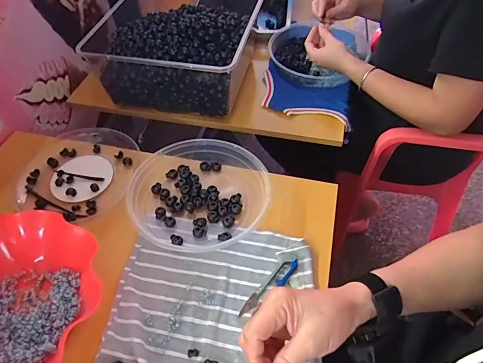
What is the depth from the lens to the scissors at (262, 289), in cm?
45.9
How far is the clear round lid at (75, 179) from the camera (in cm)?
59.8
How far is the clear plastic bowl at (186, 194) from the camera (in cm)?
54.5
